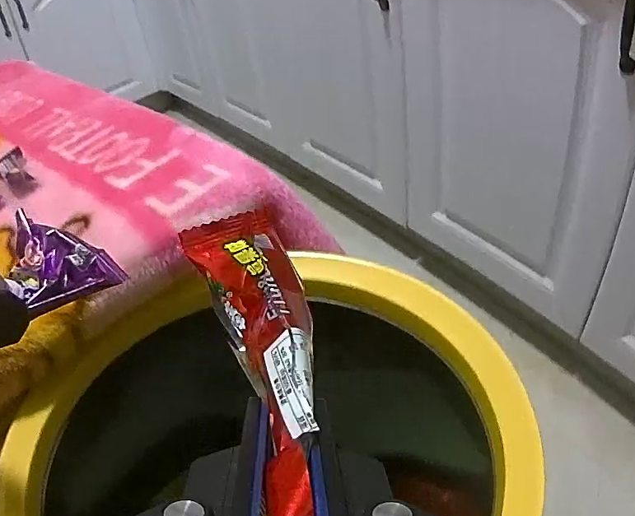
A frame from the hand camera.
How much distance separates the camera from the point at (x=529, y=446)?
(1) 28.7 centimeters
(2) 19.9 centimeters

(2)

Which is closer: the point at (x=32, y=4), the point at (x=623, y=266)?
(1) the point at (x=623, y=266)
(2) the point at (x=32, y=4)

(1)

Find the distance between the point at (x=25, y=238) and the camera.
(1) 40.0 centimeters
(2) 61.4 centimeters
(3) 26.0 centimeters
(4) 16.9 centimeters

(4)

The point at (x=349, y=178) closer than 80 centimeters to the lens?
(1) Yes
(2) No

(2)

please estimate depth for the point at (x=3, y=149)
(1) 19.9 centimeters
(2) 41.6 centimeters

(2)

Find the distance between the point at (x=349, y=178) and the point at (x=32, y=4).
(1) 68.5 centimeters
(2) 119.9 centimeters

(2)

